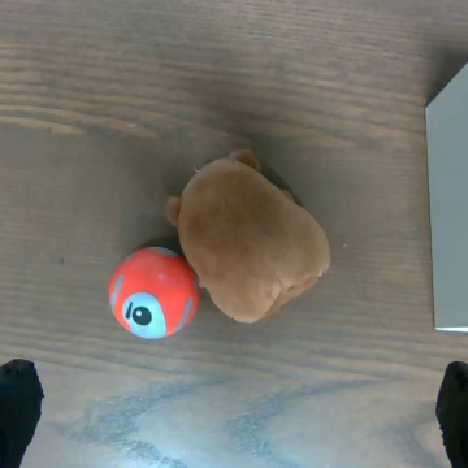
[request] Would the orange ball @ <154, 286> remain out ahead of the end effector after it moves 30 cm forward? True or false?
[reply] False
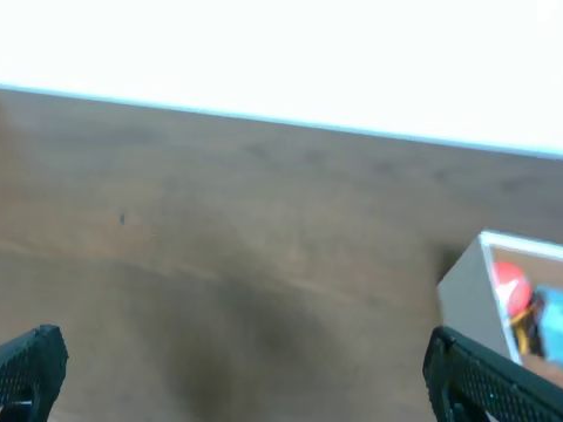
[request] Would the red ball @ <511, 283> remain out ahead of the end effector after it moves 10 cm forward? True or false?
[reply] True
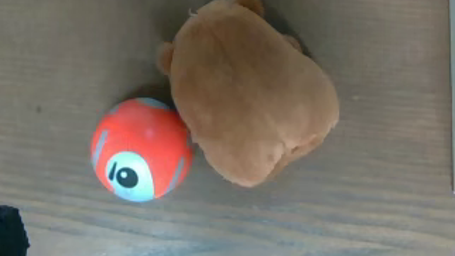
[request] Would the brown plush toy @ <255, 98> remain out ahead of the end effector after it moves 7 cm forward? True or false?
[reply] True
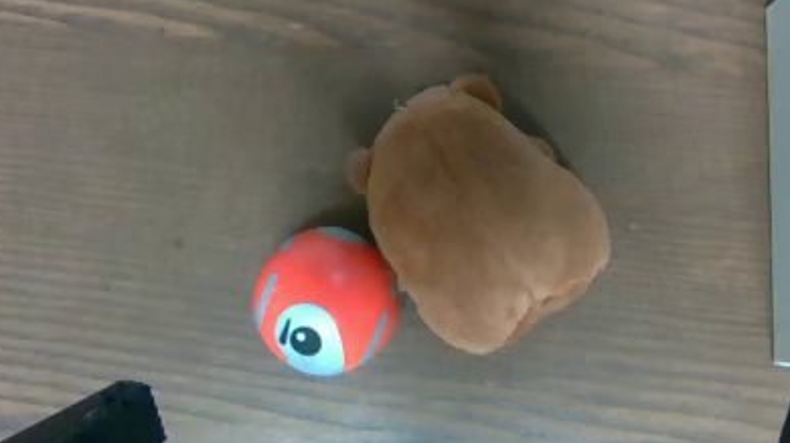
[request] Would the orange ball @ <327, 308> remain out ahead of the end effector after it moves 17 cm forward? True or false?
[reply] False
